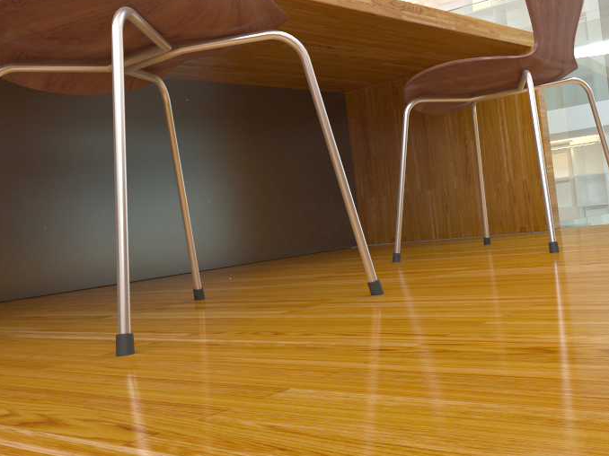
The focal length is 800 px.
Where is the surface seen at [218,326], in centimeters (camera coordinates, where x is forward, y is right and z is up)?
(91, -10, -11)

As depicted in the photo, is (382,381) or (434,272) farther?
(434,272)

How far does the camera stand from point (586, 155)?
2438mm

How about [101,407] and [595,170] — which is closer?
[101,407]

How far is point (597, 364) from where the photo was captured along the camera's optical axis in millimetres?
493

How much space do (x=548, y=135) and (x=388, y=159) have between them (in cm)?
57

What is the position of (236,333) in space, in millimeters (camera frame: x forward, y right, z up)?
(830, -70, -109)

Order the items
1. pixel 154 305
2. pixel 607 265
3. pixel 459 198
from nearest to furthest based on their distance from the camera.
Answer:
pixel 607 265
pixel 154 305
pixel 459 198

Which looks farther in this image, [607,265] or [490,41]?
[490,41]

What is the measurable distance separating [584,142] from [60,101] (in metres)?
1.54

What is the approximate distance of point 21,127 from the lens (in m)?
1.91

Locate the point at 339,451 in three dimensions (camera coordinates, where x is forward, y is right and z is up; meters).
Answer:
(0.37, 0.02, -0.10)

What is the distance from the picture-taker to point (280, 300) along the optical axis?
114 centimetres

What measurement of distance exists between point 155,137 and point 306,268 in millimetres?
656

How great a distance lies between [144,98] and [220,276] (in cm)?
61

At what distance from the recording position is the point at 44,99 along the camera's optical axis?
77.2 inches

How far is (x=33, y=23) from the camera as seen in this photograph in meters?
0.91

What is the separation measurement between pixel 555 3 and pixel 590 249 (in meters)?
0.54

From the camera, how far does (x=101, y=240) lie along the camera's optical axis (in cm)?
205

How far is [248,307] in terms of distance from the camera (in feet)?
3.58

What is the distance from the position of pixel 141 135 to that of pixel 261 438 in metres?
1.85

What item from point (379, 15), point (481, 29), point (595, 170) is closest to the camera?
point (379, 15)

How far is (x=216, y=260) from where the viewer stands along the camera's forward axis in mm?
2345
